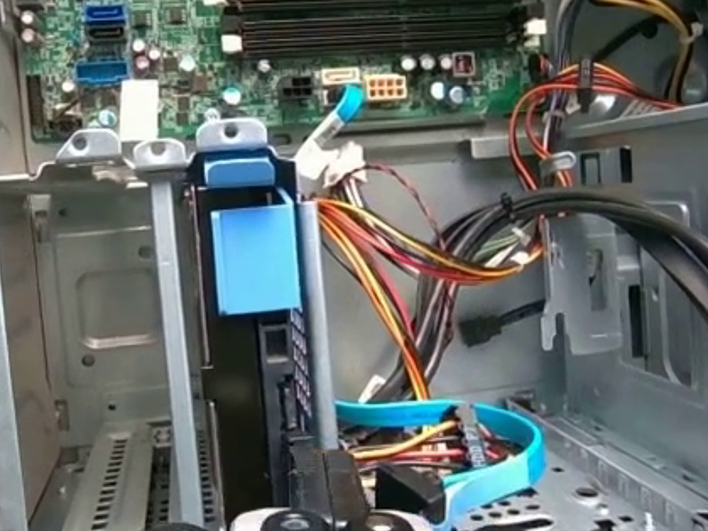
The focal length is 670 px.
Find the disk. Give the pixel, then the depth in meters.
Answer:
(250, 381), 0.171 meters

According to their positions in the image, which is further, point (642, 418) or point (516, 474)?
point (642, 418)

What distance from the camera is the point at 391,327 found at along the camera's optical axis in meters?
0.257

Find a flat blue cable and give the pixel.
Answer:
(517, 470)

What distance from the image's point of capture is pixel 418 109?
31.7 cm

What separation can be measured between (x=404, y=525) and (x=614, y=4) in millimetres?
261

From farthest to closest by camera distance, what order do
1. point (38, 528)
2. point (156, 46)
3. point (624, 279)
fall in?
1. point (624, 279)
2. point (156, 46)
3. point (38, 528)

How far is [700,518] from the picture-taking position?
22.7 cm

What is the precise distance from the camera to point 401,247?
0.270 meters

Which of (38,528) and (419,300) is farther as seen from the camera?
(419,300)

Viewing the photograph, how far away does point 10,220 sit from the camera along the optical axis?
0.249 m

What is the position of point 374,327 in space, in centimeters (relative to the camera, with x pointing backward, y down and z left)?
(-33.7, 3.0, -0.9)

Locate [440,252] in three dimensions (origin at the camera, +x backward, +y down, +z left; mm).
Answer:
(-269, -5, -33)

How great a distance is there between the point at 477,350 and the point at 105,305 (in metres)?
0.186

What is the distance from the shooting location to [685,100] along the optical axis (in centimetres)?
35.7

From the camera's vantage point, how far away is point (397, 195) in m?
0.330

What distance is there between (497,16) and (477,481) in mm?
234

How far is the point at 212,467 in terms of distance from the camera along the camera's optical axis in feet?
0.561
